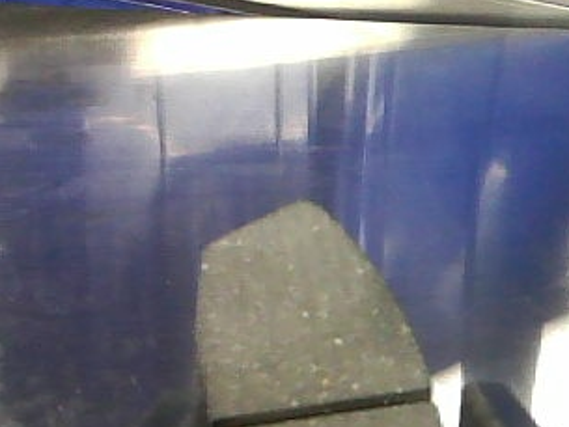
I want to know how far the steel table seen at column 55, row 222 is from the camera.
about 0.428 m

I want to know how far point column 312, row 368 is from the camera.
about 0.133 m

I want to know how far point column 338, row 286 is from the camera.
about 0.150 m

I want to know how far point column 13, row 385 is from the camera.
about 0.357 m

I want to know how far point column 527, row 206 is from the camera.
about 0.496 m

